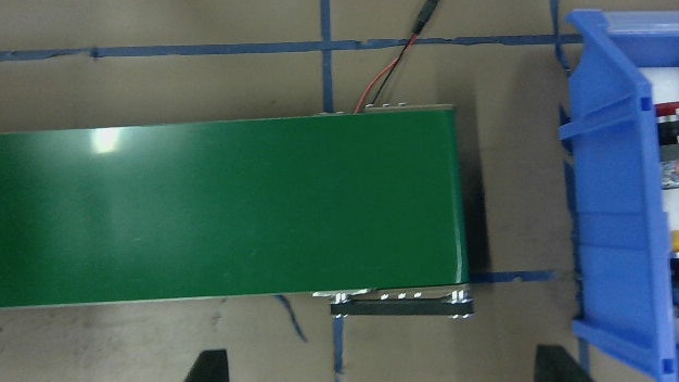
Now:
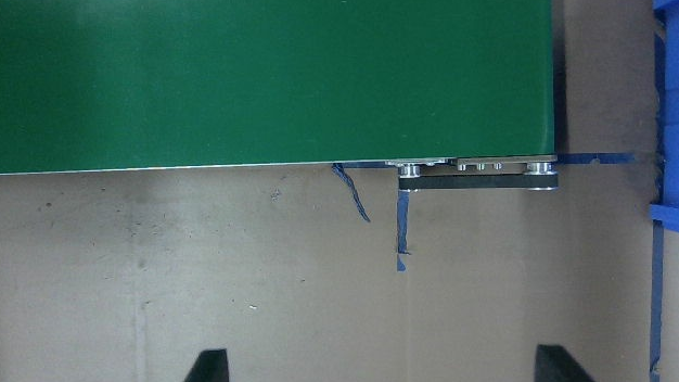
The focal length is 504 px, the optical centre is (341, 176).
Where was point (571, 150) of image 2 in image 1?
[494, 269]
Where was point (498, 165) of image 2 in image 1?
[417, 294]
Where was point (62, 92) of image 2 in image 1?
[12, 234]
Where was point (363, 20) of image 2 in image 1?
[290, 164]
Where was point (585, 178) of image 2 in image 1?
[508, 295]
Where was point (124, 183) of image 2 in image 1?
[72, 309]
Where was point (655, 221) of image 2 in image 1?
[579, 337]
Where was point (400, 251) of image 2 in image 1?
[337, 370]
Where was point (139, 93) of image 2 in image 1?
[83, 234]
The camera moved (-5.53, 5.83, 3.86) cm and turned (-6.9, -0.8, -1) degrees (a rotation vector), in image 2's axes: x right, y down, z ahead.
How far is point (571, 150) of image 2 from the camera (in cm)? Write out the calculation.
Match in image 1: (494, 269)
Lens distortion: small
With the camera's turn undone = (494, 269) rotated by (6.9, 0.8, 1) degrees = (498, 210)
Disparity in x = 498 - 571 = -73 px
Pixels from centre = 498 - 341 = 157 px
Depth = (focal length · move right - pixels from centre · move ahead) / disparity = (504 · (-5.53) - 157 · 3.86) / (-73) = (-2787.12 - 606.02) / (-73) = -3393.14 / (-73) = 46.5 cm
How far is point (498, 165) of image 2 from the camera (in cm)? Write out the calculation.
Match in image 1: (417, 294)
Lens distortion: small
With the camera's turn undone = (417, 294) rotated by (6.9, 0.8, 1) degrees = (421, 233)
Disparity in x = 421 - 498 = -77 px
Pixels from centre = 421 - 341 = 80 px
Depth = (focal length · move right - pixels from centre · move ahead) / disparity = (504 · (-5.53) - 80 · 3.86) / (-77) = (-2787.12 - 308.8) / (-77) = -3095.92 / (-77) = 40.2 cm
